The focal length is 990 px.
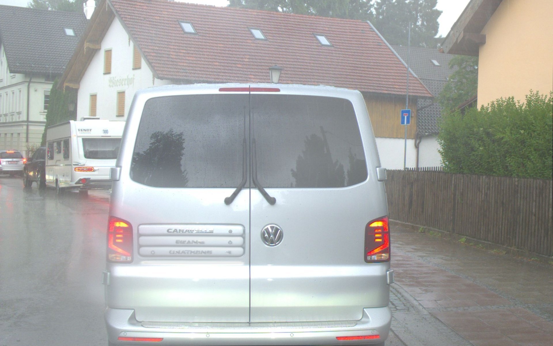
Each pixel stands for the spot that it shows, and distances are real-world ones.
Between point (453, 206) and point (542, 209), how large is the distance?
361cm

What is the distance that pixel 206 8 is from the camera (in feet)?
170

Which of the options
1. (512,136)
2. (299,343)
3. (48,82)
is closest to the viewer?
(299,343)

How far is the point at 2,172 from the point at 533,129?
4251cm

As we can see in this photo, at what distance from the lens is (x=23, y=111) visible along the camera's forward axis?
7219cm

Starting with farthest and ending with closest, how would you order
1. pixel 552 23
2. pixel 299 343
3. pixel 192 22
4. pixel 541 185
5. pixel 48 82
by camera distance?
pixel 48 82 → pixel 192 22 → pixel 552 23 → pixel 541 185 → pixel 299 343

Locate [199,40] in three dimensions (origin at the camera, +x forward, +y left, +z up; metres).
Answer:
(48.58, 3.70, 6.28)

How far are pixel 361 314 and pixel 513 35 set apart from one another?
16.6 meters

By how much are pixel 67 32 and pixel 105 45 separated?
72.3ft

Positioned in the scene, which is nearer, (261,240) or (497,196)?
(261,240)

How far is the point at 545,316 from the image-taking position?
897 centimetres

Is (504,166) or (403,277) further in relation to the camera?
(504,166)

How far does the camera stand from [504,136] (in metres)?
14.8

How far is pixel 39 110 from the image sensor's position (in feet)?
227

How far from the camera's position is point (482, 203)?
1560cm

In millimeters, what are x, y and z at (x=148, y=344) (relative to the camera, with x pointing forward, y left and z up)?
(5793, 743, -1022)

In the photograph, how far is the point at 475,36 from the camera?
858 inches

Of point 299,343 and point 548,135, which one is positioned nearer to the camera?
point 299,343

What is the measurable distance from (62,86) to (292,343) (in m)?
57.7

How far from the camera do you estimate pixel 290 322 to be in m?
5.89

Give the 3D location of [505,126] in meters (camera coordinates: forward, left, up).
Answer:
(14.65, -3.42, 0.64)

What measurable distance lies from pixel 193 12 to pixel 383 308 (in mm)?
46271

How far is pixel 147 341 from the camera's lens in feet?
18.9
